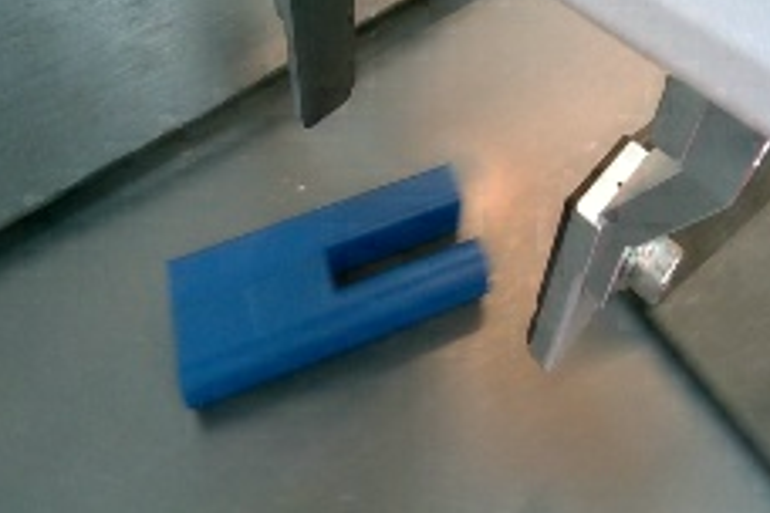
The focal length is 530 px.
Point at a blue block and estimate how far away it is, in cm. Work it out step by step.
Location: (254, 308)
Endpoints: (175, 338), (455, 229)
Span in pixels = √((455 − 175)² + (338 − 229)²) = 300 px
Physical span ≈ 9.8 cm
Distance = focal length × physical span ÷ span in pixels = 530 × 9.8 ÷ 300 = 17.3 cm
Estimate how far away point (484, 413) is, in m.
0.164
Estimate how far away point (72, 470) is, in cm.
16.0
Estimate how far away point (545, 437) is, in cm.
16.0
